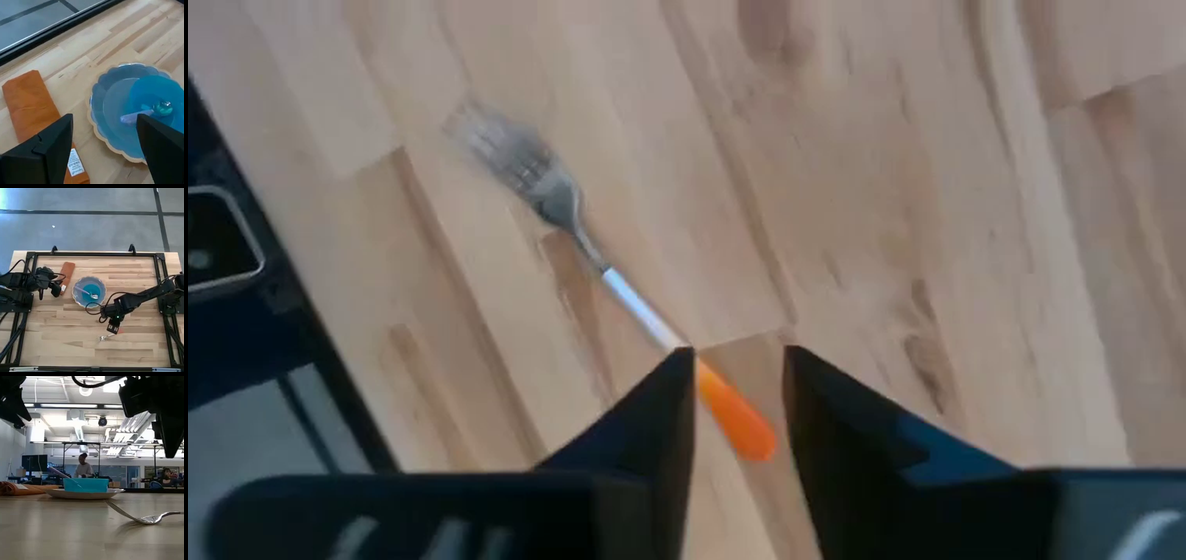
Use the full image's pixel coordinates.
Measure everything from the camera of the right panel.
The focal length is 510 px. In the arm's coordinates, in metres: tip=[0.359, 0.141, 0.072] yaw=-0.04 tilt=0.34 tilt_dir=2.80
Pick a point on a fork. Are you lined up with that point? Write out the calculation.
Fork: at (550, 196)
Where the gripper would land: (801, 272)
Offset right in the image: about -0.103 m
Offset up in the image: about 0.026 m
Image right, in the arm's axes = (cos(yaw), sin(yaw)) = (cos(-0.04), sin(-0.04)) = (0.999, -0.040)
Image up, in the arm's axes = (-sin(yaw), cos(yaw)) = (0.040, 0.999)
Move = offset right * image right + offset up * image up = -0.103 * (0.999, -0.040) + 0.026 * (0.040, 0.999) = (-0.102, 0.030) m
Goal = tip + move = (0.359, 0.141) + (-0.102, 0.030) = (0.257, 0.171) m
Length of the move = sqrt((-0.102)^2 + 0.030^2) = 0.106 m
Lined up (within 0.02 m)? 0.106 >= 0.02, so no
